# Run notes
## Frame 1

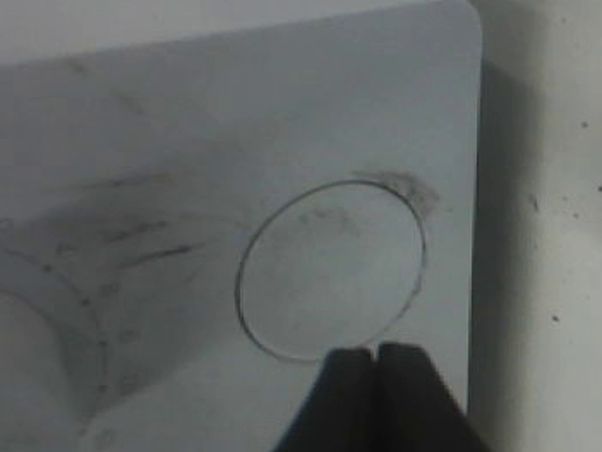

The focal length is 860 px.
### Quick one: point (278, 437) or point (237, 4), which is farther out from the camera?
Point (278, 437)

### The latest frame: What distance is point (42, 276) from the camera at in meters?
About 0.128 m

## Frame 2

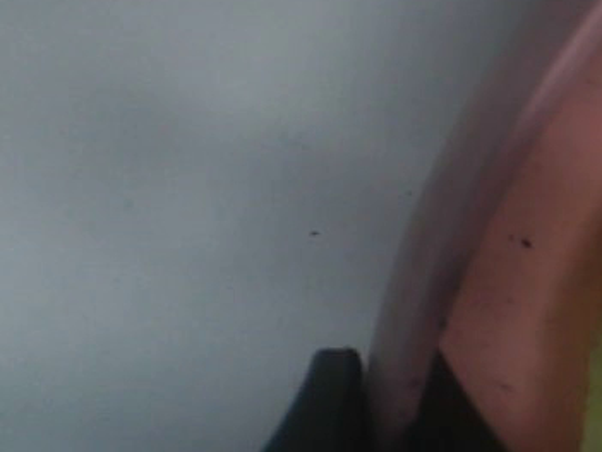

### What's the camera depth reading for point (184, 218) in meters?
About 0.214 m

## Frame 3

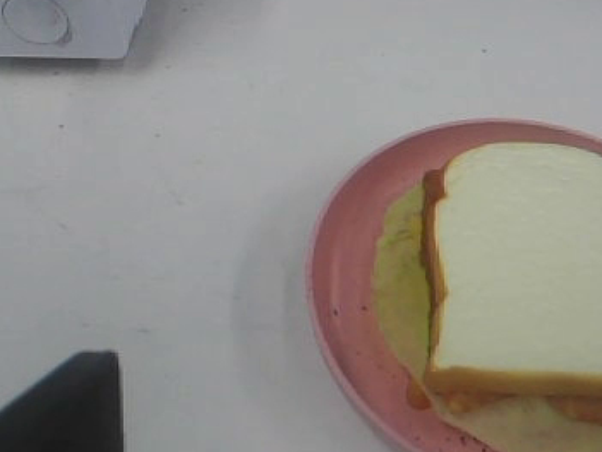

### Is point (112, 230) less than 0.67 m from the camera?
Yes

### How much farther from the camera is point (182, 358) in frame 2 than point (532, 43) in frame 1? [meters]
0.070 m

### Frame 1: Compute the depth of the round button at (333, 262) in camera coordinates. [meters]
About 0.147 m

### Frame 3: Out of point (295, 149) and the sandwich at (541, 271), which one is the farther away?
Point (295, 149)

